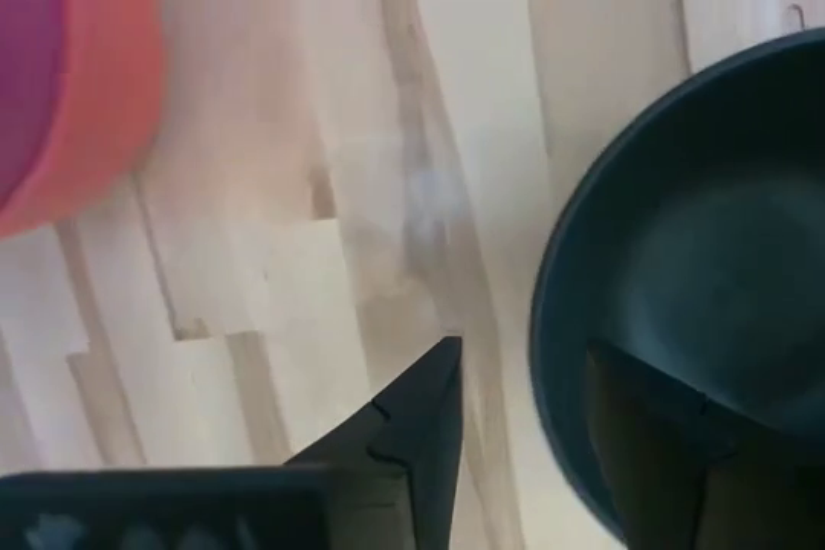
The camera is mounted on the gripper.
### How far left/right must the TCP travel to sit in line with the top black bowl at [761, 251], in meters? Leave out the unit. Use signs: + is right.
0.086

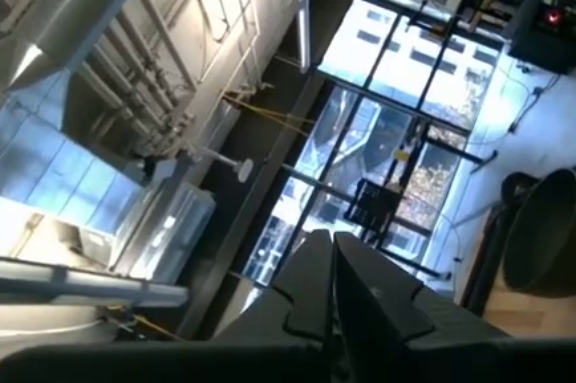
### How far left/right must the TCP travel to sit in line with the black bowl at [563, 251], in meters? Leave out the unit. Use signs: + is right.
0.239

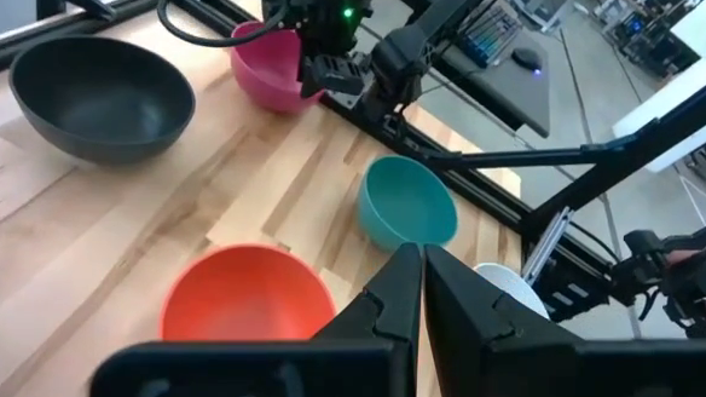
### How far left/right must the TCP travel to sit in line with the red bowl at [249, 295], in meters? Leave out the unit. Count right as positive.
-0.149

